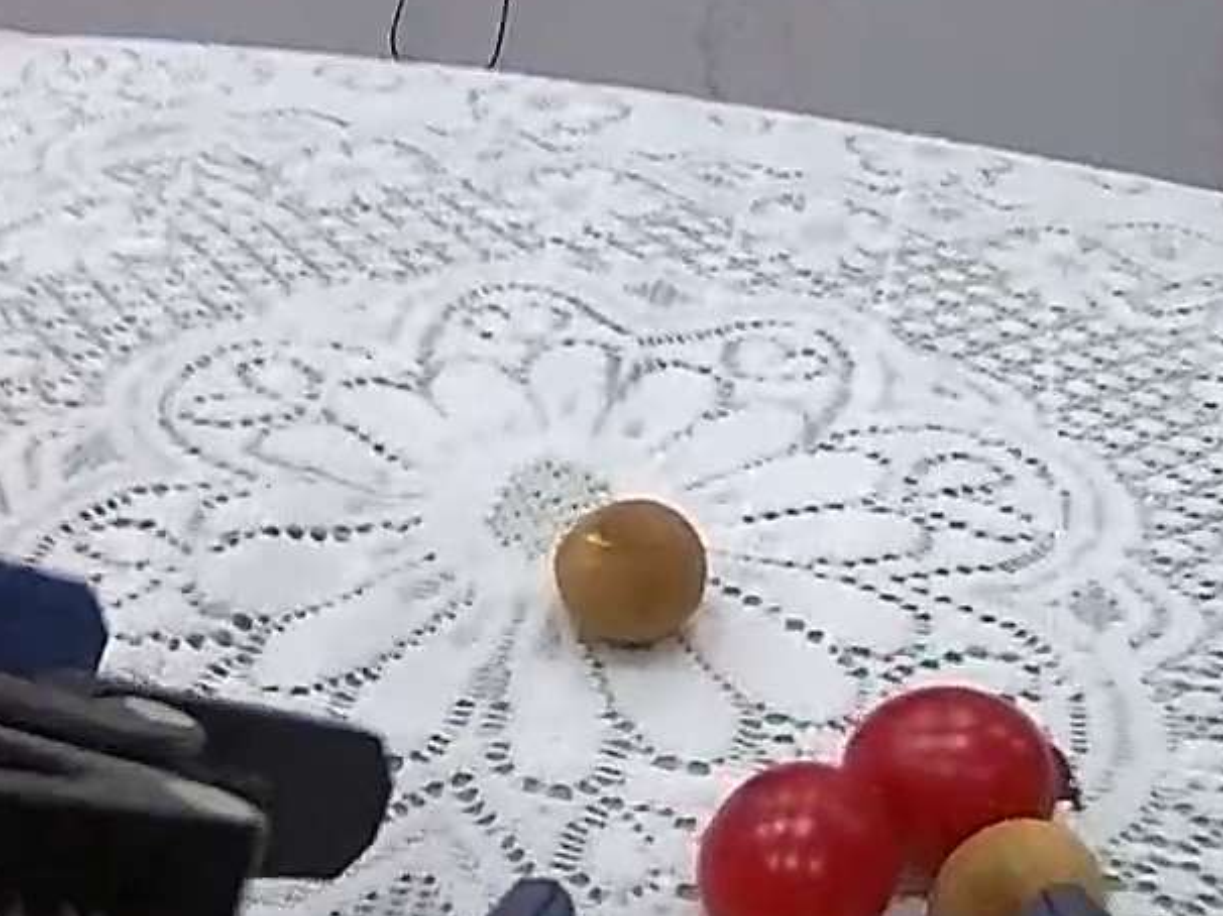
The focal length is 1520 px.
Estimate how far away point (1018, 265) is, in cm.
45.9
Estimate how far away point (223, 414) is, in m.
0.334
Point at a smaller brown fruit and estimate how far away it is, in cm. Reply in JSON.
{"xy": [630, 559], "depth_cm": 27.4}
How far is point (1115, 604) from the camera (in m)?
0.315
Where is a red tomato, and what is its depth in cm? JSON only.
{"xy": [800, 852], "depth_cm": 21.5}
